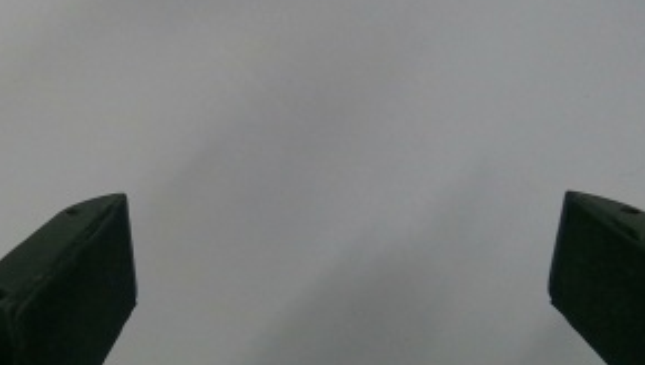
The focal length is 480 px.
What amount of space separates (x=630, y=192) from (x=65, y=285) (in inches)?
5.61

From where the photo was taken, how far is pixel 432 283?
0.139 m

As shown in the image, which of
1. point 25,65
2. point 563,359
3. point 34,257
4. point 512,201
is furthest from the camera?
point 25,65

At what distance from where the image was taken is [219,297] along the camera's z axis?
0.151 metres

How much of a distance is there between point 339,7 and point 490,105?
0.240 feet

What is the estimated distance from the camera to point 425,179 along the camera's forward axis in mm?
153

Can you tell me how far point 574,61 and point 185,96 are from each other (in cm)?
13.9

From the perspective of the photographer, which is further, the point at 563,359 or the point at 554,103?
the point at 554,103

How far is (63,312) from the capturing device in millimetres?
69

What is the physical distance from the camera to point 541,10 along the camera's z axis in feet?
0.563

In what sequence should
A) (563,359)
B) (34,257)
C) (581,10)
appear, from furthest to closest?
(581,10) → (563,359) → (34,257)

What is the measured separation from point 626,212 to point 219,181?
0.401 feet

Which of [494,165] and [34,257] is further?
[494,165]

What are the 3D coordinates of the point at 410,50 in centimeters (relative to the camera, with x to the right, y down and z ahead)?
(3.1, -4.8, 17.6)

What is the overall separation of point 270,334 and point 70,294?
8.1 centimetres

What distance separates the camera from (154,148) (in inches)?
7.21

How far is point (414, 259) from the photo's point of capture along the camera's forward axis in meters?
0.143

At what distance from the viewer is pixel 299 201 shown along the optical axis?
0.523 feet

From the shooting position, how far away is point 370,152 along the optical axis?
0.531ft

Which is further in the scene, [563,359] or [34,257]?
[563,359]

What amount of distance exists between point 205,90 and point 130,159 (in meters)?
0.040

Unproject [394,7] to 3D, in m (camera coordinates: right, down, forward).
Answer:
(0.027, -0.067, 0.187)

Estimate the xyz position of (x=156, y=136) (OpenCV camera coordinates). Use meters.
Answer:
(-0.065, -0.018, 0.185)
